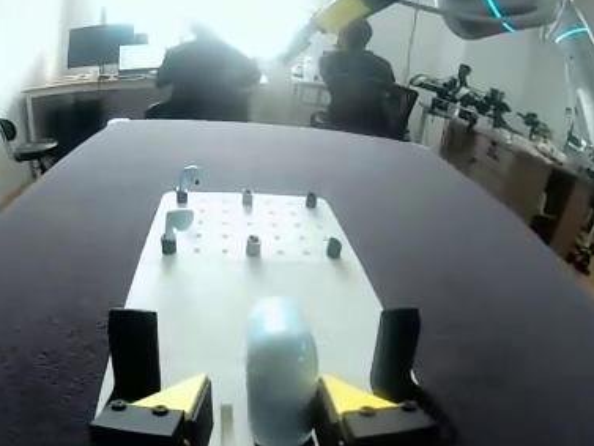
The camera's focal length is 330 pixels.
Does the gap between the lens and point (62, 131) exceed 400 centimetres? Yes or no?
no

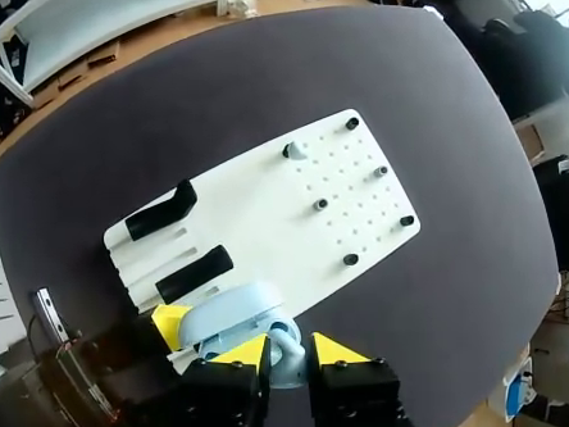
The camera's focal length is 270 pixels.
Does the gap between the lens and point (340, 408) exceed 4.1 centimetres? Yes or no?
yes

